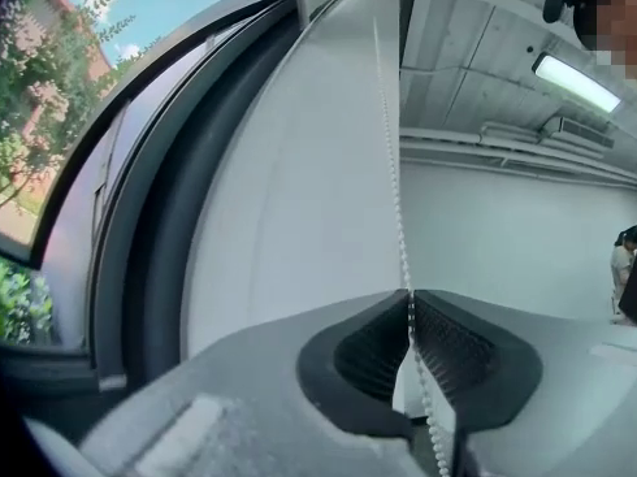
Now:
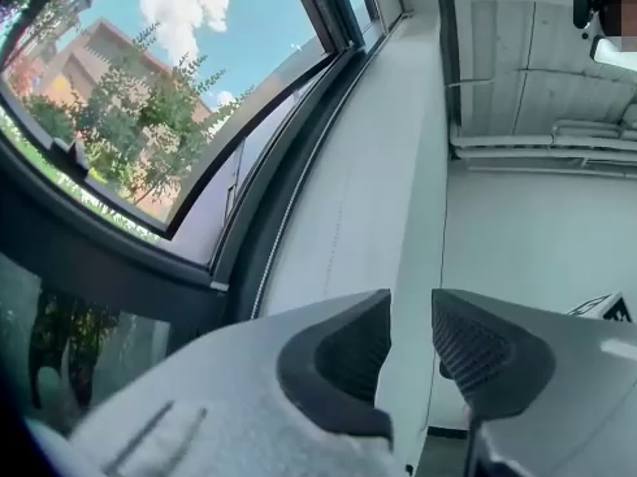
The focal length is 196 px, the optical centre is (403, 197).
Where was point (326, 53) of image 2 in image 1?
out of view
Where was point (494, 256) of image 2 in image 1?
[420, 248]
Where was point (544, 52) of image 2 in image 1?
[487, 56]
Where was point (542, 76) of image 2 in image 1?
[480, 77]
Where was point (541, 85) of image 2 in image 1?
[477, 86]
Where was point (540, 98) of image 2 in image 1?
[473, 98]
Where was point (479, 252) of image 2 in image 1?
[405, 244]
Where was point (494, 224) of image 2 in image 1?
[419, 216]
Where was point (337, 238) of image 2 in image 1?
[278, 298]
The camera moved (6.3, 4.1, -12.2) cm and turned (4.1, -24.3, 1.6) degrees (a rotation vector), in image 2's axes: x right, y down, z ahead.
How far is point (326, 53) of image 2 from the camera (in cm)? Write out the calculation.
Same point in image 1: out of view, so can't triangulate
Estimated depth ~ 54.2 cm
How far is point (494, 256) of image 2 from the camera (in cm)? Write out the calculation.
Same point in image 1: (420, 248)
Lens distortion: too large to triangulate
Estimated depth ~ 165.9 cm
